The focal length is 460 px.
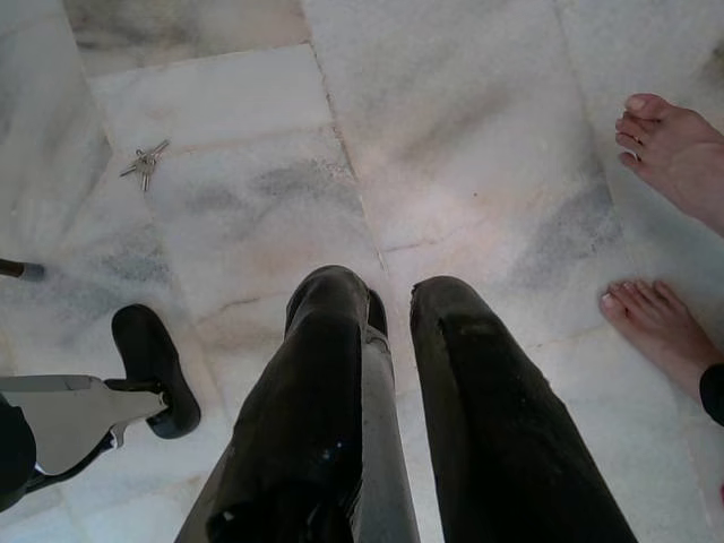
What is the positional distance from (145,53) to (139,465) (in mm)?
593

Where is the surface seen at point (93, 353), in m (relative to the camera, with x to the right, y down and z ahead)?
(-0.389, 0.131, 0.667)

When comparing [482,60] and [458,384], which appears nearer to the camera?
[458,384]

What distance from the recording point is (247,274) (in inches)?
25.45

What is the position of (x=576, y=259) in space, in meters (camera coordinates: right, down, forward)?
(0.300, -0.006, 0.626)

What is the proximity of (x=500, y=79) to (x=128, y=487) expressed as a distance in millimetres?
790

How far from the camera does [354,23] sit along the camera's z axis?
61.4 cm

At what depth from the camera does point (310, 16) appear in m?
0.616

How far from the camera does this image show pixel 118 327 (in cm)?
64.3

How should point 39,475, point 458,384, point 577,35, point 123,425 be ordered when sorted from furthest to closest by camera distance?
point 577,35, point 123,425, point 39,475, point 458,384

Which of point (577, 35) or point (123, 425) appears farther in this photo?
point (577, 35)

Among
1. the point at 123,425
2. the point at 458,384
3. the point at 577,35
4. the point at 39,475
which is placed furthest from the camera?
the point at 577,35

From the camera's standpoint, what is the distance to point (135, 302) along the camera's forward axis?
65.8 centimetres

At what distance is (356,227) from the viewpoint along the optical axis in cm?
63.4

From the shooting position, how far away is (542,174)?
0.619 m

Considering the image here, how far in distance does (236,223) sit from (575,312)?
0.489 meters

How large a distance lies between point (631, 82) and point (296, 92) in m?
0.450

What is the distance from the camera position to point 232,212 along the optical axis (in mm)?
642

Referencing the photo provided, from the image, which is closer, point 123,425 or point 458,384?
point 458,384

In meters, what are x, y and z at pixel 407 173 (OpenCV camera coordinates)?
(0.067, -0.124, 0.625)

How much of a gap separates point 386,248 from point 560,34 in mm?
367

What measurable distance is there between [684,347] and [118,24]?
0.887m

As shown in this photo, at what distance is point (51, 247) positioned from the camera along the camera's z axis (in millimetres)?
660
